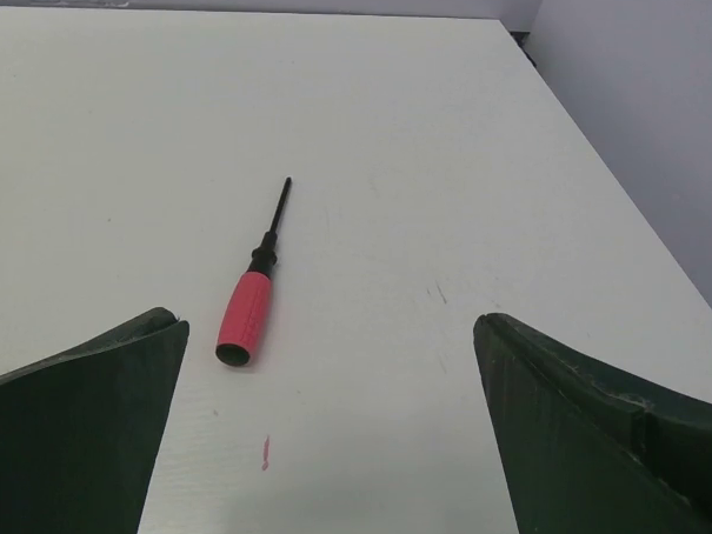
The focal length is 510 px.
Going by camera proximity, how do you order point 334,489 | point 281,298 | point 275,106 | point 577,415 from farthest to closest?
1. point 275,106
2. point 281,298
3. point 334,489
4. point 577,415

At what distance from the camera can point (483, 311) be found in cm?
32.1

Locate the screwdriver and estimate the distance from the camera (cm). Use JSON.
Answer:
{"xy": [247, 304], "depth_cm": 28.1}

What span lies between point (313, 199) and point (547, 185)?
7.52 inches

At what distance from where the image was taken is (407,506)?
0.24 metres

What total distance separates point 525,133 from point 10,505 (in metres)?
0.46

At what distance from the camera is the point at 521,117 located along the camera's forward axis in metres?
0.47

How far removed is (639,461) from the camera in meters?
0.07

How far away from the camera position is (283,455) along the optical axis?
247 millimetres

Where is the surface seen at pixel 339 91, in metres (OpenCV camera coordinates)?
(-0.015, -0.162, 0.466)

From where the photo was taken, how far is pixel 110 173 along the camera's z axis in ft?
1.18

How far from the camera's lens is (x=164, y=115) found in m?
0.41

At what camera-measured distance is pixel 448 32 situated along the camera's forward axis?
1.859 feet

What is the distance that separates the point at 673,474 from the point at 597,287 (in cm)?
30.4

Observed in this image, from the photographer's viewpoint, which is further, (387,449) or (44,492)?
(387,449)

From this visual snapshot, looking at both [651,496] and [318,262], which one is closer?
[651,496]

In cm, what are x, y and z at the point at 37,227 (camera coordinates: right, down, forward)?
(-20.7, -2.6, 31.9)

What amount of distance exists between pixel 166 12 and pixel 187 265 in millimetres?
355
